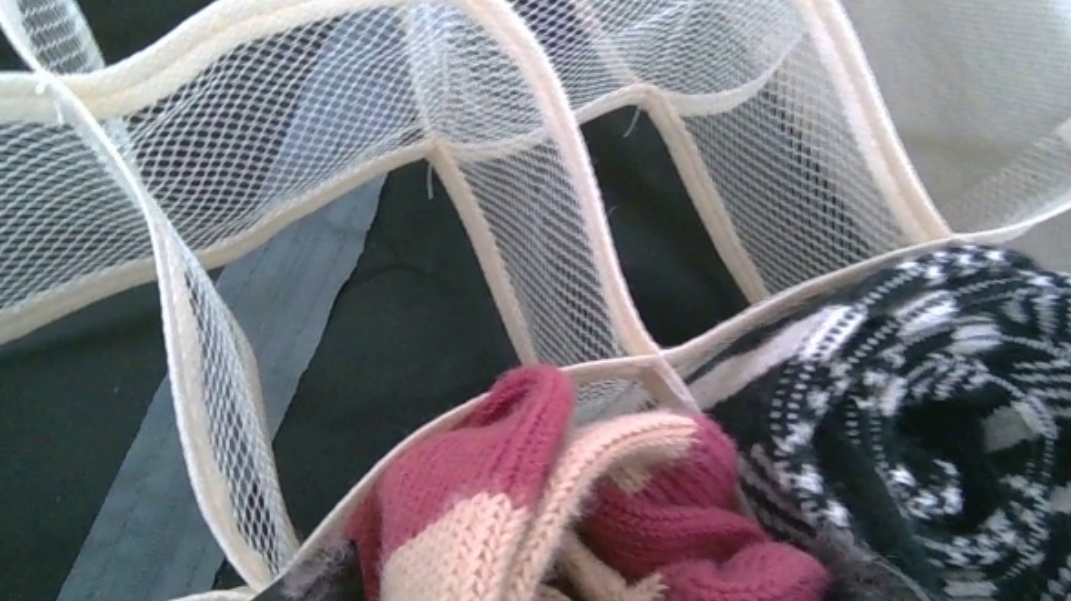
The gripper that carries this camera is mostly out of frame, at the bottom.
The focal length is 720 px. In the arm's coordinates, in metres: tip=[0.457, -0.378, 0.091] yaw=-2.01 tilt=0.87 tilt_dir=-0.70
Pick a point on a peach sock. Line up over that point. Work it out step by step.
Peach sock: at (638, 583)
Where the gripper would land: (590, 576)
Gap right in the image ≈ 0.003 m
Gap up in the image ≈ -0.001 m
Image right, in the arm's axes = (cos(yaw), sin(yaw)) = (cos(-2.01), sin(-2.01)) = (-0.425, -0.905)
Image up, in the arm's axes = (-sin(yaw), cos(yaw)) = (0.905, -0.425)
Move = gap right × image right + gap up × image up = 0.003 × (-0.425, -0.905) + (-0.001) × (0.905, -0.425) = (-0.002, -0.002) m
New position = tip + move = (0.457, -0.378) + (-0.002, -0.002) = (0.455, -0.380) m
Distance to move = √((-0.002)² + (-0.002)²) = 0.003 m
Lined up to begin with (within 0.02 m)? 0.003 < 0.02, so yes
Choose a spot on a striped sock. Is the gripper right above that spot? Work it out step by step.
Striped sock: at (966, 419)
Where the gripper would land: (590, 576)
Gap right in the image ≈ 0.076 m
Gap up in the image ≈ 0.028 m
Image right, in the arm's axes = (cos(yaw), sin(yaw)) = (cos(-2.01), sin(-2.01)) = (-0.425, -0.905)
Image up, in the arm's axes = (-sin(yaw), cos(yaw)) = (0.905, -0.425)
Move = gap right × image right + gap up × image up = 0.076 × (-0.425, -0.905) + 0.028 × (0.905, -0.425) = (-0.007, -0.081) m
New position = tip + move = (0.457, -0.378) + (-0.007, -0.081) = (0.450, -0.459) m
Distance to move = √((-0.007)² + (-0.081)²) = 0.081 m
Lined up (within 0.02 m)? 0.081 ≥ 0.02, so no
